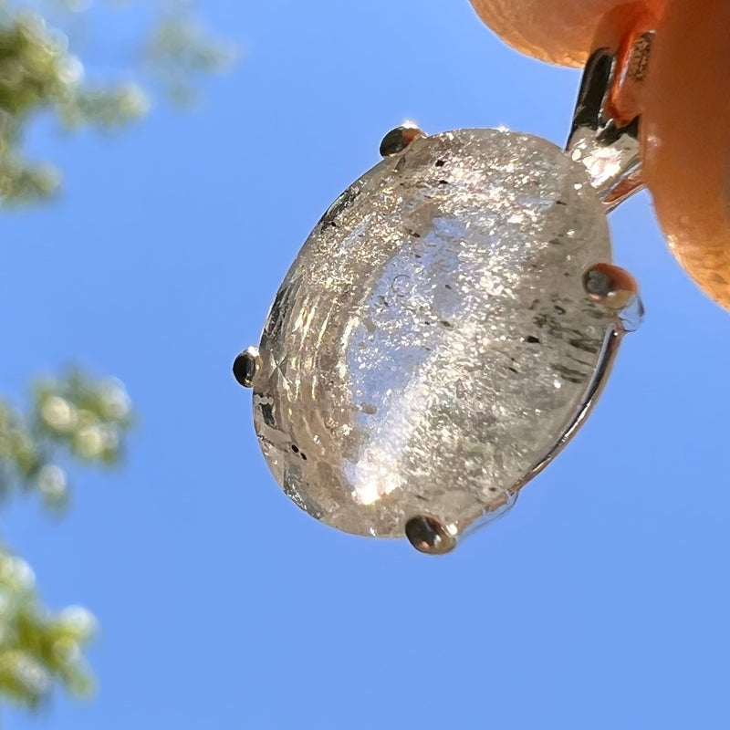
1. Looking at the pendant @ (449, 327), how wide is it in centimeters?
The pendant @ (449, 327) is roughly 1.0 cm across.
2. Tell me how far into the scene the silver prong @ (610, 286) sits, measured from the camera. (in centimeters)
The scene depth at the silver prong @ (610, 286) is 3.9 cm.
